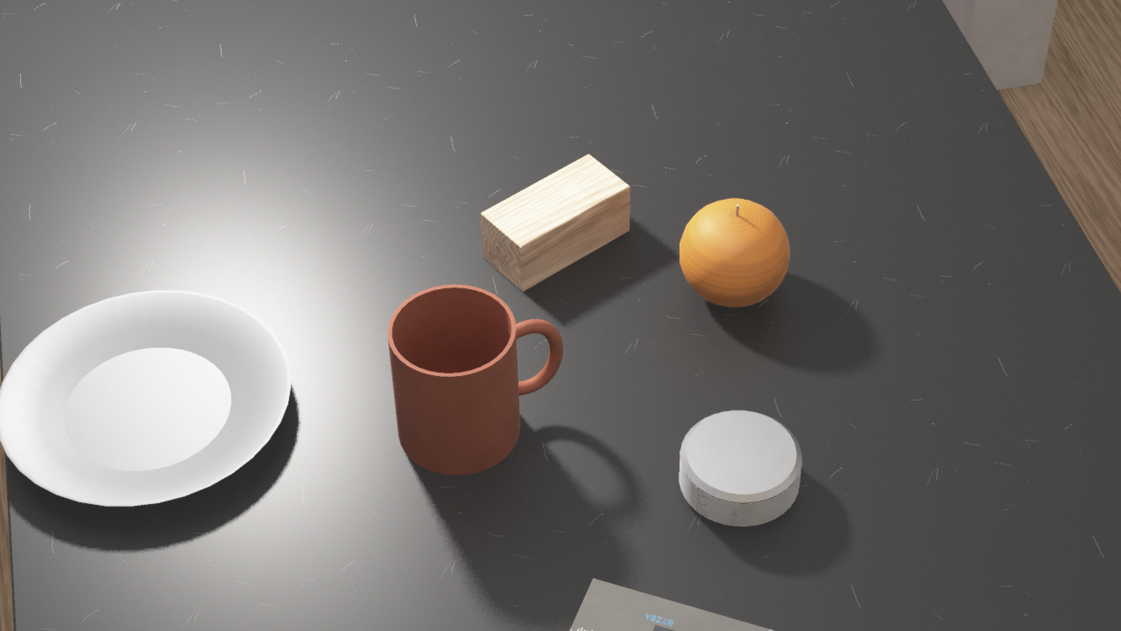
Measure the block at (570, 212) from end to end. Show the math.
Physical size ~ 12.4 cm
Edge pixels: (487, 260), (624, 182)
Apparent size = sqrt((624 - 487)**2 + (260 - 182)**2) = 158 px
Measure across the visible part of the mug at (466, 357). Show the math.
Physical size ~ 13.3 cm
Edge pixels: (414, 461), (498, 297)
Apparent size = sqrt((498 - 414)**2 + (461 - 297)**2) = 184 px
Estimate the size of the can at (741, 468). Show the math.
Physical size ~ 8.4 cm
Edge pixels: (680, 468), (800, 468)
Apparent size = 800 - 680 = 120 px
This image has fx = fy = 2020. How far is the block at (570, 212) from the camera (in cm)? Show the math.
Depth = focal length * physical size / apparent size = 2020 * 12.4 / 158 = 158.5 cm
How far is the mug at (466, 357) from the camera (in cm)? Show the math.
Depth = focal length * physical size / apparent size = 2020 * 13.3 / 184 = 146.0 cm
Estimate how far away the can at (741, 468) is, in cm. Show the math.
Depth = focal length * physical size / apparent size = 2020 * 8.4 / 120 = 141.4 cm
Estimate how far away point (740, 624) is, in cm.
129.0
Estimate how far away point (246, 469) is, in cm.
145.4
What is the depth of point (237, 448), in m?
1.449
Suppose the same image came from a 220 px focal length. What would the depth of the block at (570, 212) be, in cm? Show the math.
Depth = focal length * physical size / apparent size = 220 * 12.4 / 158 = 17.3 cm
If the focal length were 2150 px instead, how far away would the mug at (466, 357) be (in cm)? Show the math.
Depth = focal length * physical size / apparent size = 2150 * 13.3 / 184 = 155.4 cm
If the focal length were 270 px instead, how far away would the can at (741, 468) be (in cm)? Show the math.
Depth = focal length * physical size / apparent size = 270 * 8.4 / 120 = 18.9 cm
